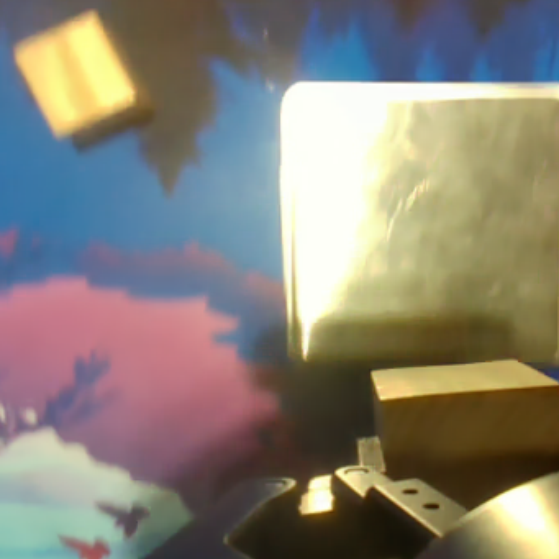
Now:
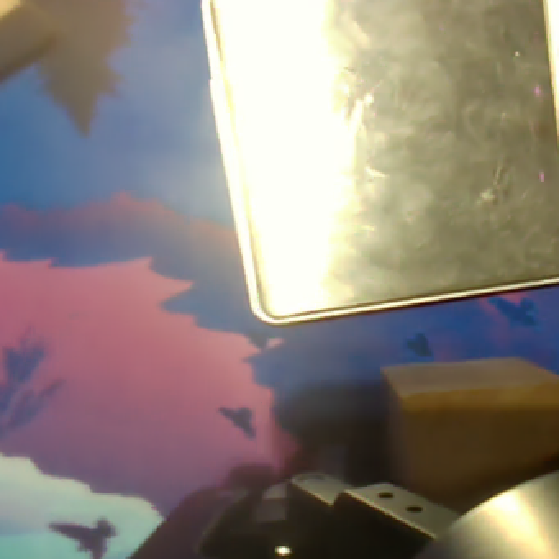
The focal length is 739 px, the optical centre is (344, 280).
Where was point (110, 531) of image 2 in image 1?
[142, 514]
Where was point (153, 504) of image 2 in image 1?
[181, 495]
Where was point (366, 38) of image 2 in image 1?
[414, 154]
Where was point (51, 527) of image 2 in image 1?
[95, 504]
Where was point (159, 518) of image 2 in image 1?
[184, 508]
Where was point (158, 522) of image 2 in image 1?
[183, 510]
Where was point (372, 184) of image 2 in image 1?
[402, 267]
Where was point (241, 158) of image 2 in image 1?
[295, 231]
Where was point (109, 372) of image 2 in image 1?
[159, 388]
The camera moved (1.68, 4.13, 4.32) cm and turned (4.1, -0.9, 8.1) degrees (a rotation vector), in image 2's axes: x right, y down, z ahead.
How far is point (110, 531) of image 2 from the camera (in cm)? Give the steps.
In image 1: (142, 514)
Lens distortion: small
Without the rotation = (142, 514) rotated by (-4.1, 0.9, -8.1) degrees = (189, 599)
Parallax in x = 189 - 110 = 79 px
Pixels from centre = 189 - 344 = -155 px
Depth = (focal length × move right - pixels from centre × move ahead) / parallax = (739 × 1.68 - (-155) × 4.32) / 79 = (1241.52 - (-669.6)) / 79 = 1911.12 / 79 = 24.2 cm
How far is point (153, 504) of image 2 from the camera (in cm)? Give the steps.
In image 1: (181, 495)
Lens distortion: small
Without the rotation = (181, 495) rotated by (-4.1, 0.9, -8.1) degrees = (226, 573)
Parallax in x = 226 - 153 = 73 px
Pixels from centre = 226 - 344 = -118 px
Depth = (focal length × move right - pixels from centre × move ahead) / parallax = (739 × 1.68 - (-118) × 4.32) / 73 = (1241.52 - (-509.76)) / 73 = 1751.28 / 73 = 24.0 cm
